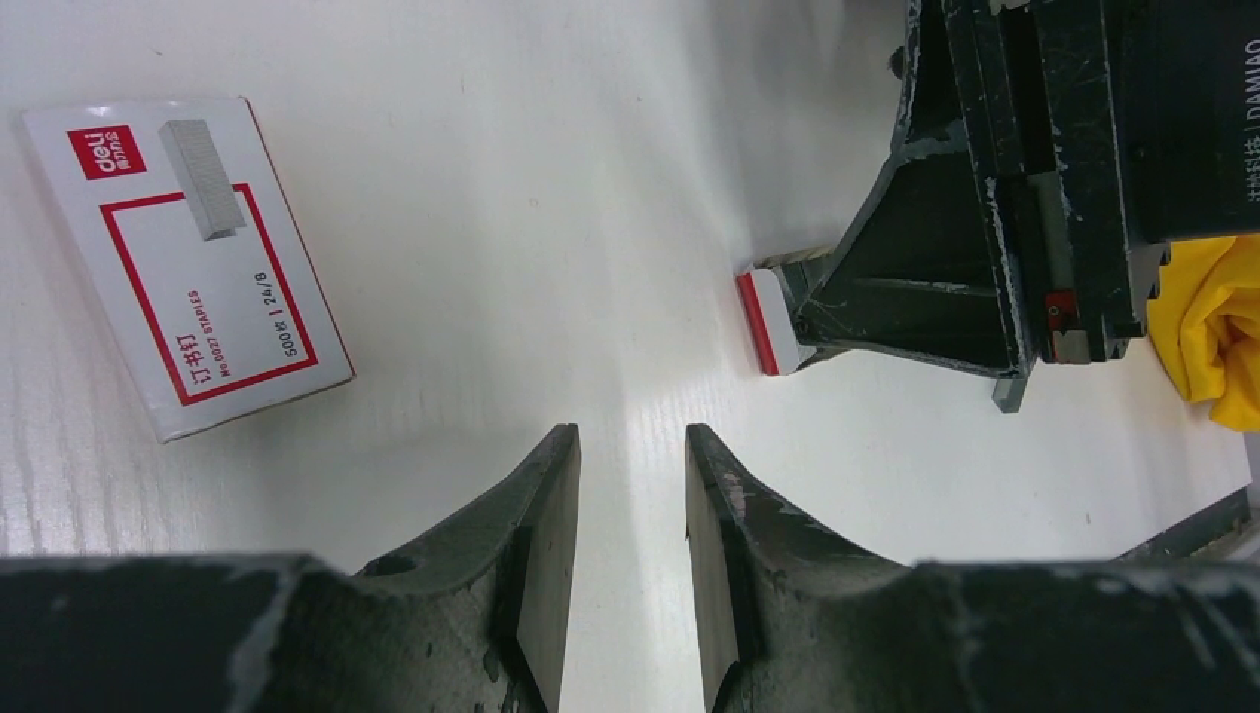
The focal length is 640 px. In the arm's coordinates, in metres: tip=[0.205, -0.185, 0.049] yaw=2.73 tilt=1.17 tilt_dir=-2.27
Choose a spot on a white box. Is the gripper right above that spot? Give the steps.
White box: pixel (186, 268)
Spot straight below the gripper: (550, 448)
Error right in the picture ≈ -0.090 m
Error up in the picture ≈ 0.035 m
Picture right, in the arm's axes = (cos(yaw), sin(yaw)) = (cos(2.73), sin(2.73)) = (-0.916, 0.400)
Picture up, in the arm's axes = (-sin(yaw), cos(yaw)) = (-0.400, -0.916)
Move = error right · picture right + error up · picture up = -0.090 · (-0.916, 0.400) + 0.035 · (-0.400, -0.916) = (0.068, -0.068) m
Goal = tip + move = (0.205, -0.185) + (0.068, -0.068) = (0.273, -0.253) m
Length of the move = √(0.068² + (-0.068)²) = 0.096 m
Lined up (within 0.02 m)? 0.096 ≥ 0.02, so no
